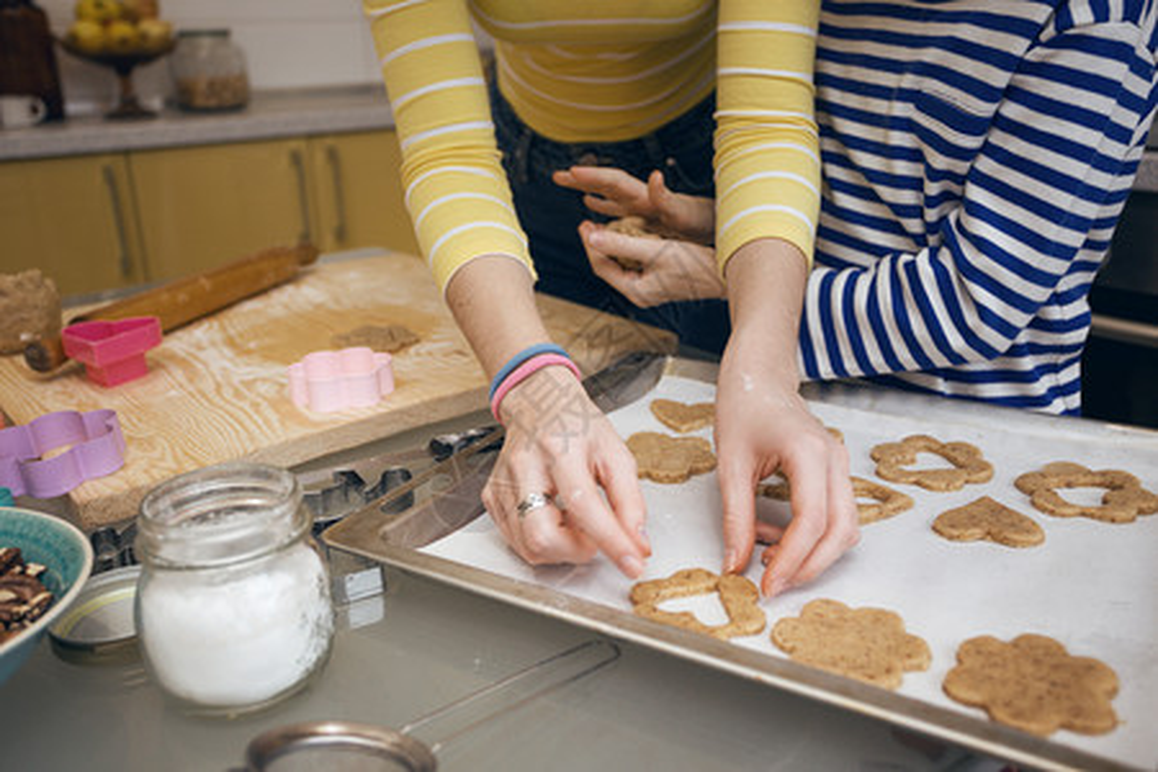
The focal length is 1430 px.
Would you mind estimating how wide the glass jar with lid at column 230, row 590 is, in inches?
It measures about 3.1 in.

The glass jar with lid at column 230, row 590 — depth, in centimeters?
Approximately 58.8 cm.

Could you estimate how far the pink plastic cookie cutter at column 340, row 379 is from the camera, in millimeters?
About 903 mm from the camera.

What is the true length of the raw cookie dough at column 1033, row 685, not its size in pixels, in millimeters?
It measures roughly 71 mm.

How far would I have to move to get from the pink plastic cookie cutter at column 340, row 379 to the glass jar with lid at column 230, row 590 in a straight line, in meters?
roughly 0.327 m

